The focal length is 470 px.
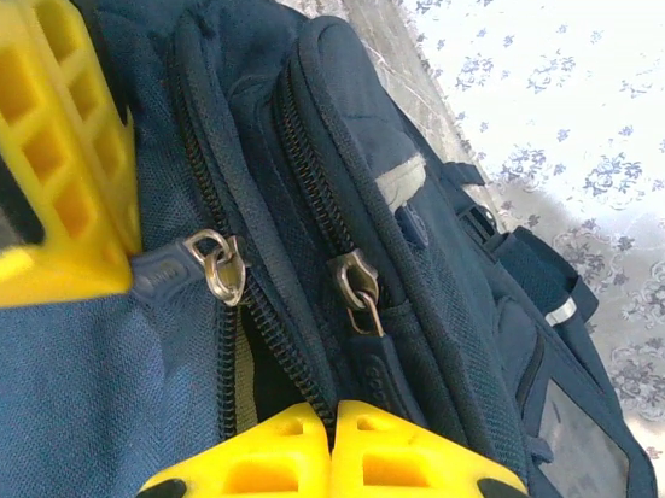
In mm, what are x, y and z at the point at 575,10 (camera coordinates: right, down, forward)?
(219, -216, 424)

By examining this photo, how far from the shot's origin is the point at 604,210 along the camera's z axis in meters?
0.417

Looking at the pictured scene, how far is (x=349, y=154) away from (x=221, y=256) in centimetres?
3.5

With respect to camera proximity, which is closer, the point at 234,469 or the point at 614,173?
the point at 234,469

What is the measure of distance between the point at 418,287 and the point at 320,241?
2.3 centimetres

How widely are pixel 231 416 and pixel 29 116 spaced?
6.3 cm

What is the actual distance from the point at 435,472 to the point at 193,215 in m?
0.064

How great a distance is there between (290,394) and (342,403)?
0.012 meters

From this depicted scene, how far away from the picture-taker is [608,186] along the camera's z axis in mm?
413

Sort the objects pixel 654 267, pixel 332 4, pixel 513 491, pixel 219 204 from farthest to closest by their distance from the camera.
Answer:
pixel 332 4 → pixel 654 267 → pixel 219 204 → pixel 513 491

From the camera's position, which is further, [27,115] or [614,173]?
[614,173]

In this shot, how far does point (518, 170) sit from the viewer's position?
0.473m

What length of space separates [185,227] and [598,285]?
427 millimetres

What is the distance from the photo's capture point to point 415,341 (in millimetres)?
100

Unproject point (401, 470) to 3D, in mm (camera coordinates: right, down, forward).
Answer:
(11, 34, 72)

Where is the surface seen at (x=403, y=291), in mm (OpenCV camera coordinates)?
(15, 9, 102)

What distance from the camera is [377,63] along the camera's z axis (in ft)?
1.575

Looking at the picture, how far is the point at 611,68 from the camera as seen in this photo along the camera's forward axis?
1.331 feet

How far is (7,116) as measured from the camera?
7.0 cm

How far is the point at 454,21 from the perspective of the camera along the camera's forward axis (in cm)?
51.7

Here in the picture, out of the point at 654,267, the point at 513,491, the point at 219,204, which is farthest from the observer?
the point at 654,267

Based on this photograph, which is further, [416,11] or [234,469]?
[416,11]

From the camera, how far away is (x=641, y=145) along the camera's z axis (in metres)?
0.393
